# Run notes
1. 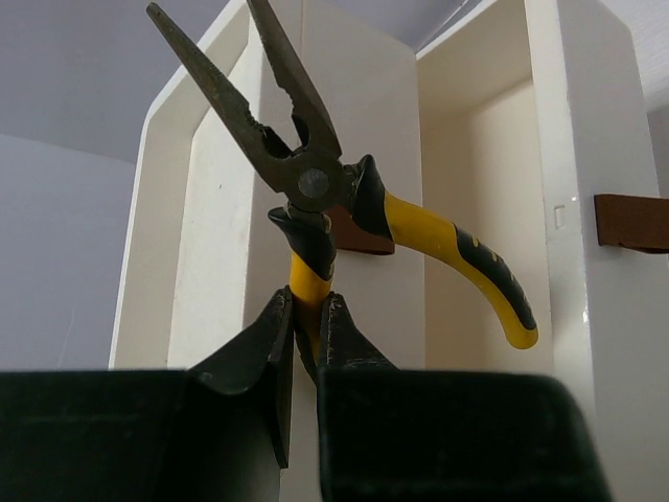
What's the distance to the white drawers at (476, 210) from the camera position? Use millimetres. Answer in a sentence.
From the viewpoint of this photo, the white drawers at (476, 210) are 273 mm away.

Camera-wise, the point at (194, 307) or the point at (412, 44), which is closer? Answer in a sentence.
For the point at (194, 307) versus the point at (412, 44), closer to the camera is the point at (194, 307).

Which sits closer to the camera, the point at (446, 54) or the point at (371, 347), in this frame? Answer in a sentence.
Looking at the point at (446, 54) and the point at (371, 347), what sits nearer the lens is the point at (371, 347).

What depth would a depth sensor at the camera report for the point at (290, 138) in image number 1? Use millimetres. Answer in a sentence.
The point at (290, 138) in image number 1 sits 185 mm from the camera.

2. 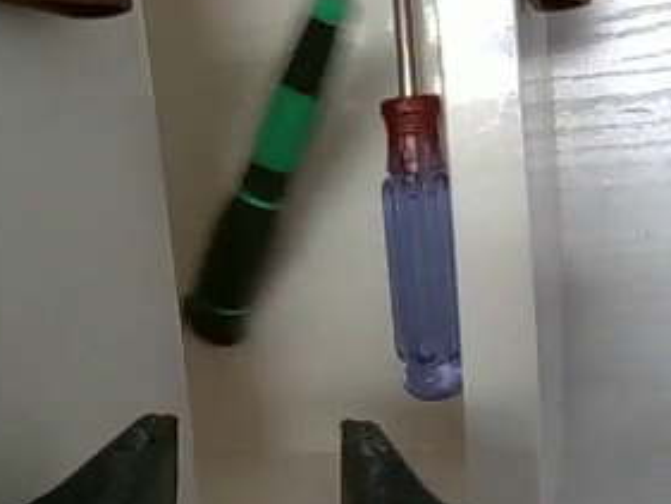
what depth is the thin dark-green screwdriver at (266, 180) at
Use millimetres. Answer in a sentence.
The thin dark-green screwdriver at (266, 180) appears at a camera distance of 251 mm.

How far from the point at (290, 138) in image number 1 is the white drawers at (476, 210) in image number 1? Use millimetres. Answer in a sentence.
A straight line from the white drawers at (476, 210) in image number 1 to the point at (290, 138) in image number 1 would be 148 mm long.

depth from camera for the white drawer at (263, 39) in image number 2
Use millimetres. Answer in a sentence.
Relative to the camera, the white drawer at (263, 39) in image number 2 sits at a depth of 252 mm.

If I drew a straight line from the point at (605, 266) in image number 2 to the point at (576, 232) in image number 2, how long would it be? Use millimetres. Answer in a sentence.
From the point at (605, 266) in image number 2 to the point at (576, 232) in image number 2 it is 11 mm.

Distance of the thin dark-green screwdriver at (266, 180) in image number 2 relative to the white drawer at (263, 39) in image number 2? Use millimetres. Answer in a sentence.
The distance separating the white drawer at (263, 39) in image number 2 and the thin dark-green screwdriver at (266, 180) in image number 2 is roughly 37 mm.

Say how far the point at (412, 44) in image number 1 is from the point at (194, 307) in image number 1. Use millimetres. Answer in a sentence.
The point at (412, 44) in image number 1 and the point at (194, 307) in image number 1 are 444 mm apart.

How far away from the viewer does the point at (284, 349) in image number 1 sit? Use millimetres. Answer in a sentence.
The point at (284, 349) in image number 1 appears at a camera distance of 91 mm.

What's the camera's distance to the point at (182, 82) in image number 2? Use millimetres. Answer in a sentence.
The camera depth at the point at (182, 82) in image number 2 is 258 mm.

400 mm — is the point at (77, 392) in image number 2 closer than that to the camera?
yes

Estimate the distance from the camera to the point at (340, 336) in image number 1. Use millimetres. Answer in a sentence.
The distance between the camera and the point at (340, 336) in image number 1 comes out to 99 mm.

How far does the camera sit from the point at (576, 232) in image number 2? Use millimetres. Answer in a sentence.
From where the picture was taken, the point at (576, 232) in image number 2 is about 238 mm away.

